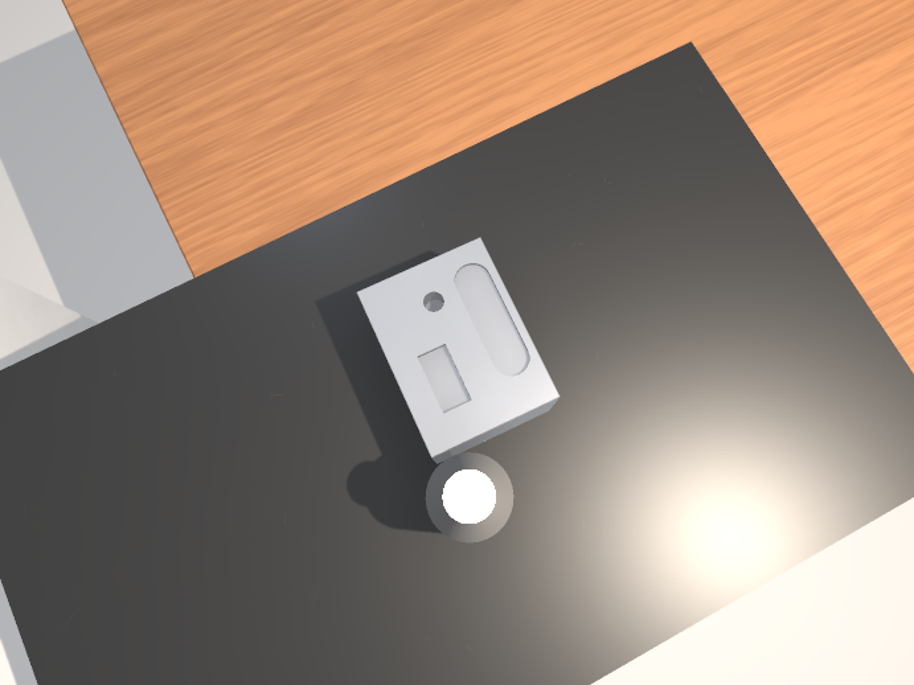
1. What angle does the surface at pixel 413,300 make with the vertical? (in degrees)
90
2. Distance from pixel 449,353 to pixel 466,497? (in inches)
4.6
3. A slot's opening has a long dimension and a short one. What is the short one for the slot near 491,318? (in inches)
1.0
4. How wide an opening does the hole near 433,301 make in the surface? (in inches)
0.6
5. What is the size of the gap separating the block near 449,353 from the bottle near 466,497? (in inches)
0.2
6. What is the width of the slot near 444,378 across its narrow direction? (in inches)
0.8
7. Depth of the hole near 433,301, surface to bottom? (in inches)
0.8
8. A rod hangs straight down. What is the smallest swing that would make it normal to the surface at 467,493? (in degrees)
0
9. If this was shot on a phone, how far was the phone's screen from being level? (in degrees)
12
